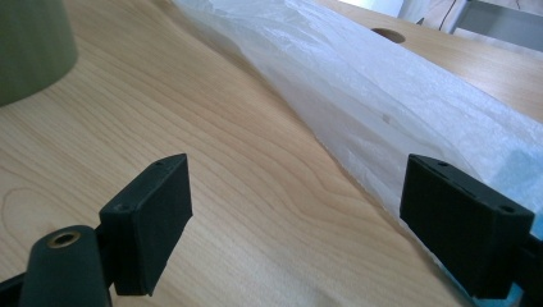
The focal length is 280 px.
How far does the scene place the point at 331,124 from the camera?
0.223m

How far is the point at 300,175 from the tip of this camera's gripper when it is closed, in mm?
77

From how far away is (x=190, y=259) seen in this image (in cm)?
14.2

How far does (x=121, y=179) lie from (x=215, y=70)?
14.6cm

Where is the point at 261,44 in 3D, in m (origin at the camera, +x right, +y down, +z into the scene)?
(-0.009, -0.105, 0.268)

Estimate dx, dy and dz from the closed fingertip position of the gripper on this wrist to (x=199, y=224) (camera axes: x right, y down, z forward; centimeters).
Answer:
(-4.9, 3.4, 4.4)

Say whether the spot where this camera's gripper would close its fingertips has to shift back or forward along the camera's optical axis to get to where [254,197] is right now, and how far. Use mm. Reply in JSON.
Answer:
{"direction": "forward", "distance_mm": 60}

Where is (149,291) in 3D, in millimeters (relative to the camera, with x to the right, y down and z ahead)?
(-31, 35, 69)

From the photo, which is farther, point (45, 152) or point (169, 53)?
point (169, 53)

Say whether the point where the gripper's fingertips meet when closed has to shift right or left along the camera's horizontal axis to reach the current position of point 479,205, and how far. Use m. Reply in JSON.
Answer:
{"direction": "right", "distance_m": 0.042}

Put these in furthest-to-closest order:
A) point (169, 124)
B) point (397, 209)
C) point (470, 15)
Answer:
point (470, 15) > point (169, 124) > point (397, 209)

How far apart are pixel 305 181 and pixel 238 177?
44mm

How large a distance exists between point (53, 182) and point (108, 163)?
0.101 feet

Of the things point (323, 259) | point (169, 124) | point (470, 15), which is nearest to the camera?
point (323, 259)

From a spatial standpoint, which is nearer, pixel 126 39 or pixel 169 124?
pixel 169 124

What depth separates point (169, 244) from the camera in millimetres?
82

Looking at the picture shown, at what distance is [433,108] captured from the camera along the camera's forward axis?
25.6cm

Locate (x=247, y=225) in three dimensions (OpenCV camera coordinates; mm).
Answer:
(-13, 41, 158)

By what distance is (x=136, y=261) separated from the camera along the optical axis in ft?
0.218

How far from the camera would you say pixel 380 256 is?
15.2 centimetres

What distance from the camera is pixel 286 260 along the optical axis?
0.479 feet

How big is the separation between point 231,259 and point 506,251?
0.374 feet

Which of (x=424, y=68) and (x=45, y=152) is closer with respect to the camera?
(x=45, y=152)

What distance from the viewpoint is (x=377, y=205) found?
0.580ft

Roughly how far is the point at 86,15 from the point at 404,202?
411mm

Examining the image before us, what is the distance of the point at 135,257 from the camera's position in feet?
0.217

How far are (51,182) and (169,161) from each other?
0.125 m
